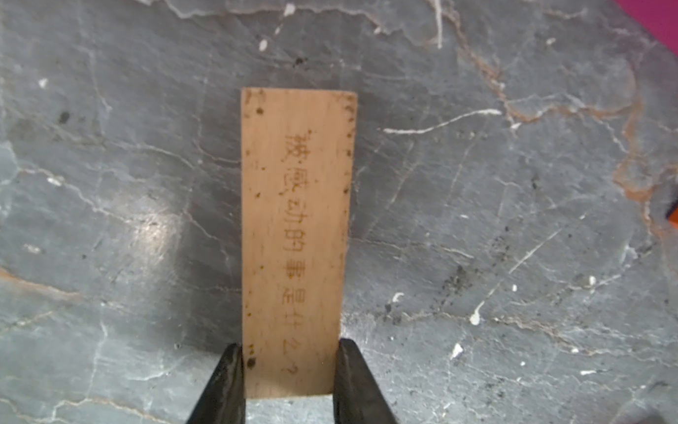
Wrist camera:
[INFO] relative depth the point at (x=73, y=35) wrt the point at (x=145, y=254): -20mm
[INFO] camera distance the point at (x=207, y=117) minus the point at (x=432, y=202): -23mm
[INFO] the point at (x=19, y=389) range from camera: 88mm
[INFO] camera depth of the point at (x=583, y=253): 118mm
